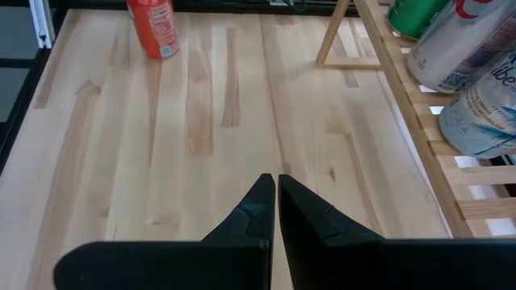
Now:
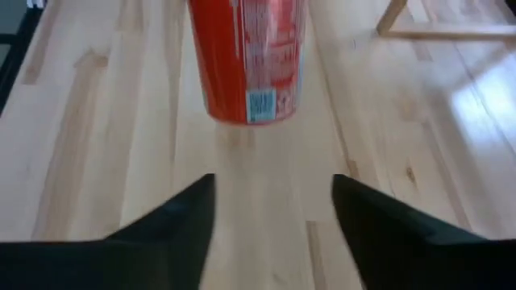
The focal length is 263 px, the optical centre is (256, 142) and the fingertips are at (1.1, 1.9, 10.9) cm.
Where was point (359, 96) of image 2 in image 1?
[297, 114]
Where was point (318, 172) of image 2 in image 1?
[260, 171]
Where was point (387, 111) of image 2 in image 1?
[318, 125]
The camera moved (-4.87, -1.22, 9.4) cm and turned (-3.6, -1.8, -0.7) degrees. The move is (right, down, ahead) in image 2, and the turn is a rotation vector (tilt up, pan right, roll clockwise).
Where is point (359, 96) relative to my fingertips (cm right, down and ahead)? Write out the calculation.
Same point in image 1: (297, 114)
Lens distortion: small
Without the rotation = (297, 114) rotated by (3.6, 1.8, 0.7) degrees = (306, 98)
Parallax in x = 306 - 359 = -53 px
Pixels from centre = 306 - 256 = 50 px
Depth = (focal length · move right - pixels from centre · move ahead) / parallax = (263 · (-4.87) - 50 · 9.4) / (-53) = (-1280.81 - 470) / (-53) = -1750.81 / (-53) = 33.0 cm
Right of the camera = (x - centre x) · depth / focal length = (359 - 256) · 33.0 / 263 = 12.9 cm
Down from the camera = (y - centre y) · depth / focal length = (96 - 142) · 33.0 / 263 = -5.8 cm
Offset = (right, down, depth) - fingertips = (12.9, -5.8, 33.0) - (1.1, 1.9, 10.9) = (11.8, -7.7, 22.1) cm
Would closing now pinch that exact spot? no
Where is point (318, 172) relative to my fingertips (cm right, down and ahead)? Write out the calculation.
Same point in image 1: (260, 171)
Lens distortion: small
Without the rotation = (260, 171) rotated by (3.6, 1.8, 0.7) degrees = (268, 154)
Parallax in x = 268 - 318 = -50 px
Pixels from centre = 268 - 256 = 12 px
Depth = (focal length · move right - pixels from centre · move ahead) / parallax = (263 · (-4.87) - 12 · 9.4) / (-50) = (-1280.81 - 112.8) / (-50) = -1393.61 / (-50) = 27.9 cm
Right of the camera = (x - centre x) · depth / focal length = (318 - 256) · 27.9 / 263 = 6.6 cm
Down from the camera = (y - centre y) · depth / focal length = (172 - 142) · 27.9 / 263 = 3.2 cm
Offset = (right, down, depth) - fingertips = (6.6, 3.2, 27.9) - (1.1, 1.9, 10.9) = (5.5, 1.3, 17.0) cm
Would closing now pinch that exact spot? no
